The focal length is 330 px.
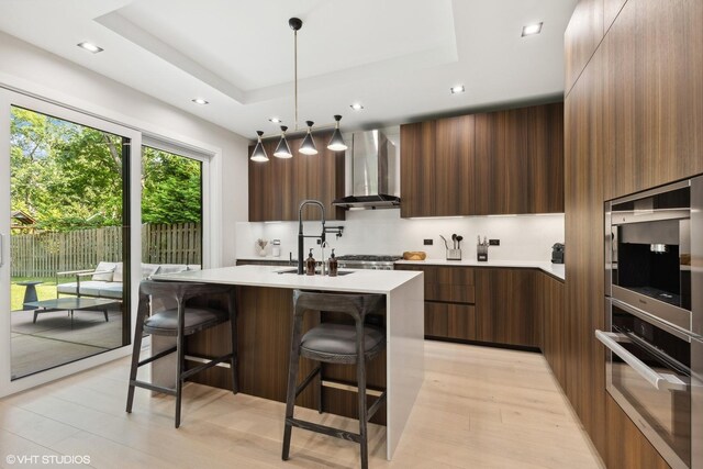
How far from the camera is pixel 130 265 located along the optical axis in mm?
3236

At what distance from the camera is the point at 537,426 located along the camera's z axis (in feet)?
6.55

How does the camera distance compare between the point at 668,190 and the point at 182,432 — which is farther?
the point at 182,432

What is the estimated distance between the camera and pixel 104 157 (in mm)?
3111

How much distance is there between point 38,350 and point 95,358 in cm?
41

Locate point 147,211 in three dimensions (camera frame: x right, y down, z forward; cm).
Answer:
(-220, -25, 352)

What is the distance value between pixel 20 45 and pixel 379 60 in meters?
2.82

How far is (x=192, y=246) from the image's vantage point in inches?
165

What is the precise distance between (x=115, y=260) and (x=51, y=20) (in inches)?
77.9

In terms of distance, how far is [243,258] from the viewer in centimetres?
467

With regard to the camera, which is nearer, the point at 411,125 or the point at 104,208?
the point at 104,208

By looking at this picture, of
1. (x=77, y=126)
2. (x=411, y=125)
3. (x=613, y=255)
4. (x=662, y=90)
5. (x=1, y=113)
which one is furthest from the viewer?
(x=411, y=125)

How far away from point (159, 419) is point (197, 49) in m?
2.89

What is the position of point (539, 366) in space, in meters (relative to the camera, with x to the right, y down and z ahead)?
(1.69, 1.18, 2.92)

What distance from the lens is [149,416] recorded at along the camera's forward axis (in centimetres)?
211

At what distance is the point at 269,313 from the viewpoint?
2.32m

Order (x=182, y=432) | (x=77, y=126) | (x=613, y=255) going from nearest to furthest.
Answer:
(x=613, y=255)
(x=182, y=432)
(x=77, y=126)

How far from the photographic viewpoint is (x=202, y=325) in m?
2.17

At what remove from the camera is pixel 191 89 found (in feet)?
10.7

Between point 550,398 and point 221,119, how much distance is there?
14.4 feet

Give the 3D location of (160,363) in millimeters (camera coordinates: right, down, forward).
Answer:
(-1442, 973, 2467)

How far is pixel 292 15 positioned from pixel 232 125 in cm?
223

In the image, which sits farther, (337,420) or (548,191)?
(548,191)
